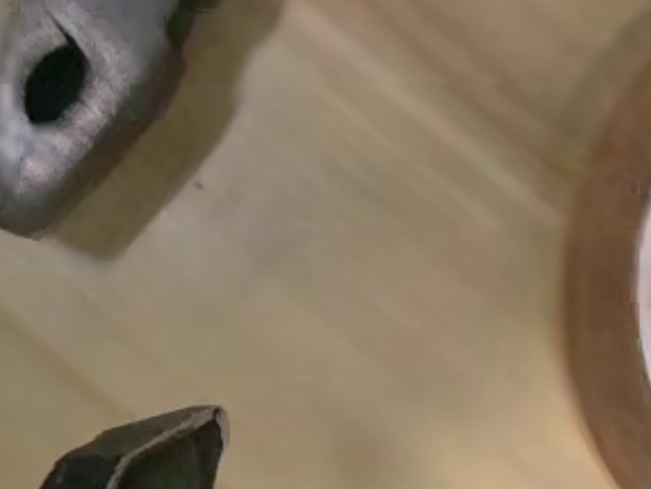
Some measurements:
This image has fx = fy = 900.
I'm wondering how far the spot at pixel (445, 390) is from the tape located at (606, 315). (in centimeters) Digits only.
3.4
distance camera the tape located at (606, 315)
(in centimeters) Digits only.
16.5
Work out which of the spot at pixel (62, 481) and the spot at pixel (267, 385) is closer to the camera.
spot at pixel (62, 481)
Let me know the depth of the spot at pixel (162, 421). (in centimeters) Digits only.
10.0
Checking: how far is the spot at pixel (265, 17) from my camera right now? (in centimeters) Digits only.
18.1
